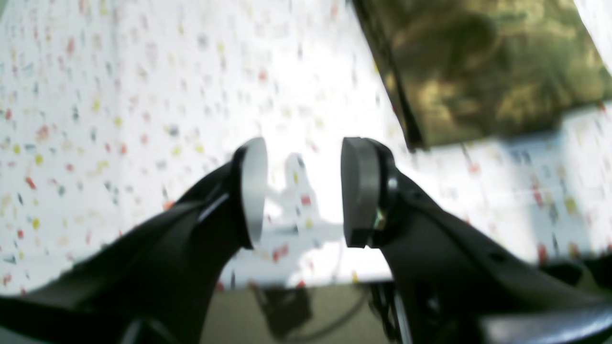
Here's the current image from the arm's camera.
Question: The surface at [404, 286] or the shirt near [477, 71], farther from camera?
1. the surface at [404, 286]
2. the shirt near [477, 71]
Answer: 2

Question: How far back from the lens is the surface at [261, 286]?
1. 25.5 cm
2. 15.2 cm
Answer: 1

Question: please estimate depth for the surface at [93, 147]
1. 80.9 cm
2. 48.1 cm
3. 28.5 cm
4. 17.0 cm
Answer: 3

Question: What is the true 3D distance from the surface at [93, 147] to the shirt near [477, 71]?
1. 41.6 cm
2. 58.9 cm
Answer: 1

